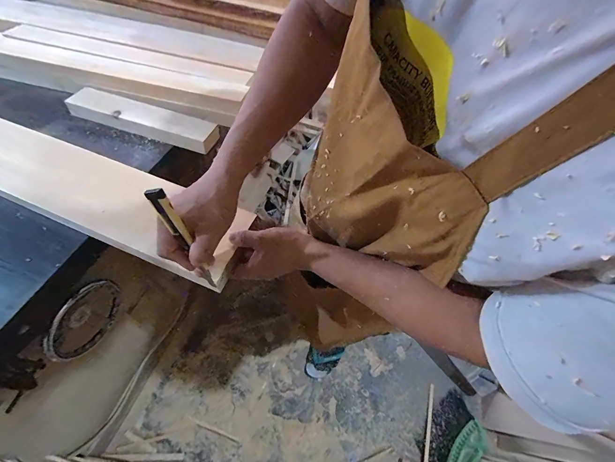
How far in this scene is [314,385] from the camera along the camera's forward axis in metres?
1.128

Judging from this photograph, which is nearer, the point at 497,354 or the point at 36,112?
the point at 497,354

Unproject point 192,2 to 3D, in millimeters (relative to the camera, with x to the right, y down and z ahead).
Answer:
(-302, -599, 774)

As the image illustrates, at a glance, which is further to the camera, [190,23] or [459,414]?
[459,414]

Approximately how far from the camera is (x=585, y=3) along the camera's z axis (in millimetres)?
121

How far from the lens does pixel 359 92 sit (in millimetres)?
225

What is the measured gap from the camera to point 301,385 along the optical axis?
1.130 m

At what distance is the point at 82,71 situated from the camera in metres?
0.612

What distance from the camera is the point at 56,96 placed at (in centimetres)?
64.0

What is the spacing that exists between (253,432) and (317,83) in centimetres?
112.8

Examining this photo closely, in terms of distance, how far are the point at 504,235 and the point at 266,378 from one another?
1154 mm

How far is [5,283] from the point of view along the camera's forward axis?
418 millimetres

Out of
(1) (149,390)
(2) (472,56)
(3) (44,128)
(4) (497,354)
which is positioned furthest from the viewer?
(1) (149,390)

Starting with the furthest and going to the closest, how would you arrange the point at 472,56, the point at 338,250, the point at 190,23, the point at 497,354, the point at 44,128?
the point at 190,23
the point at 44,128
the point at 338,250
the point at 497,354
the point at 472,56

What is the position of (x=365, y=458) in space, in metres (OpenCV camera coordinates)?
(0.198, 0.775, 1.007)

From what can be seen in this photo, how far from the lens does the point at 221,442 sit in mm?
1007

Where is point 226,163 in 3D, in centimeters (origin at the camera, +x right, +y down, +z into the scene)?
(-9.7, -8.1, 35.2)

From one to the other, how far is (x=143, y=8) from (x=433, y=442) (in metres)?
1.686

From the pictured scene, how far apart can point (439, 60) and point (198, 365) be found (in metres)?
1.261

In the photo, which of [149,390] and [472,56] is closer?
[472,56]

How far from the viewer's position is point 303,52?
353 mm

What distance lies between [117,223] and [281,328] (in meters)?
0.921

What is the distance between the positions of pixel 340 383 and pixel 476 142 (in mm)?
1162
